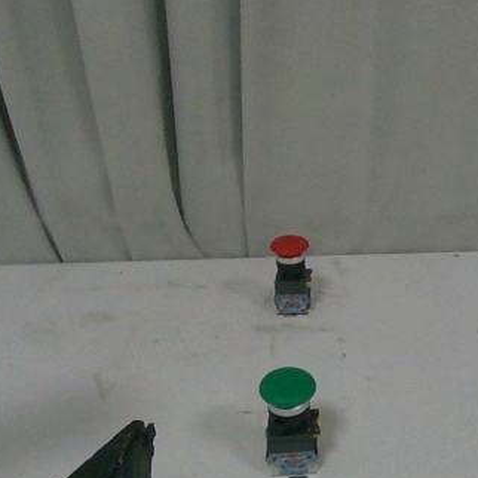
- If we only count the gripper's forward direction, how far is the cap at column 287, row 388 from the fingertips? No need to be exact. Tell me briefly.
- It's 24 centimetres.
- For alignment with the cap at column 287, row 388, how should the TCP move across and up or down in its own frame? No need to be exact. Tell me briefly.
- Shift 3 centimetres to the left and 19 centimetres down.
